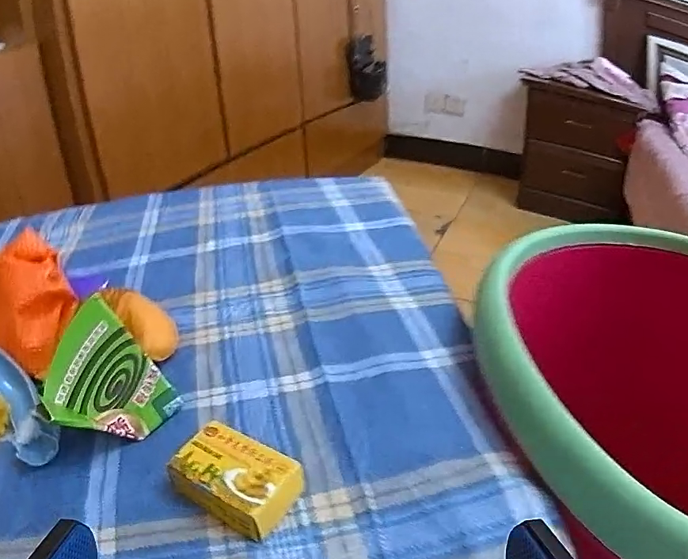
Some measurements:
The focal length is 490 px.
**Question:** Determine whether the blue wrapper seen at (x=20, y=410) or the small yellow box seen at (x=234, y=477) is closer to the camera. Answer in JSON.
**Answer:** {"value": "small yellow box"}

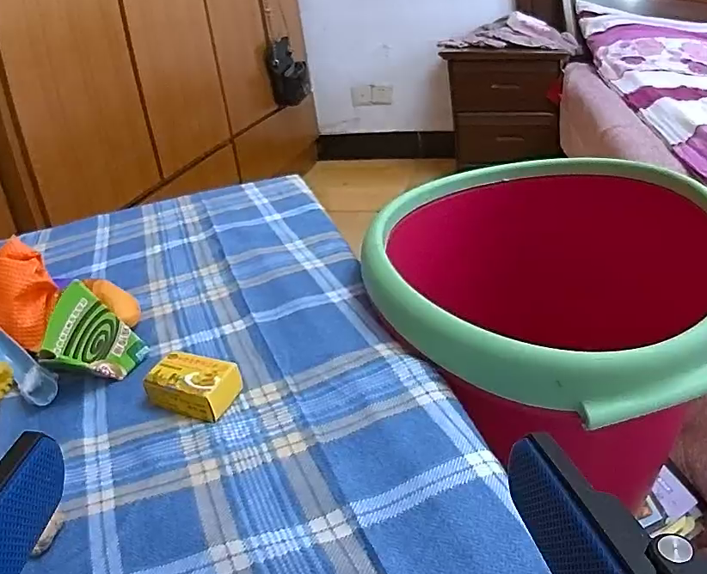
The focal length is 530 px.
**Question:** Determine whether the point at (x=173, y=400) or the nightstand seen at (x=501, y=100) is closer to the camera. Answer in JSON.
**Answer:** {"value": "point at (x=173, y=400)"}

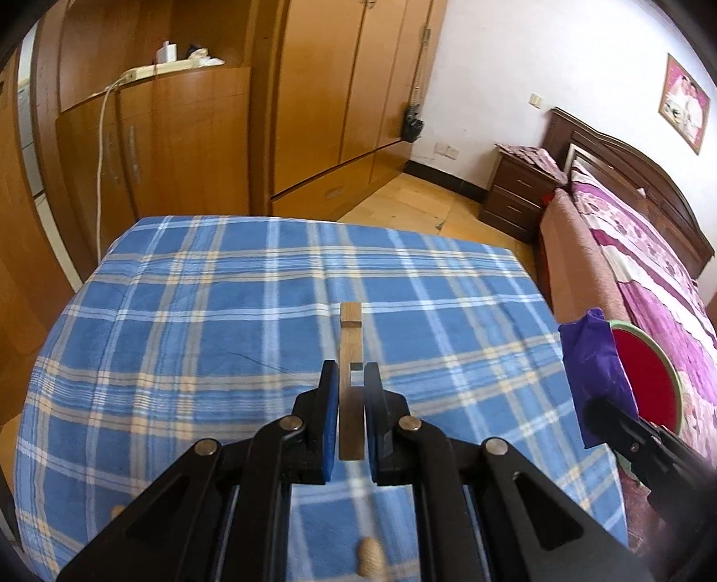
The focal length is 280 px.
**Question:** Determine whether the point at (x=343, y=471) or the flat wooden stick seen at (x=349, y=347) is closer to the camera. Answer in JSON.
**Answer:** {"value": "flat wooden stick seen at (x=349, y=347)"}

